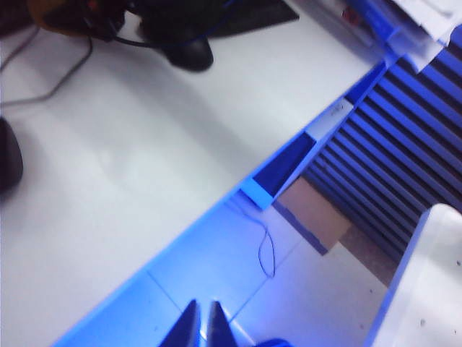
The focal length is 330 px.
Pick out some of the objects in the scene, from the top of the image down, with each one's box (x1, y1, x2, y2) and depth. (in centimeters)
- black plastic object: [140, 20, 214, 72]; 46.2 cm
- black plastic object: [0, 118, 23, 193]; 30.3 cm
- brown cardboard box: [277, 177, 352, 253]; 128.6 cm

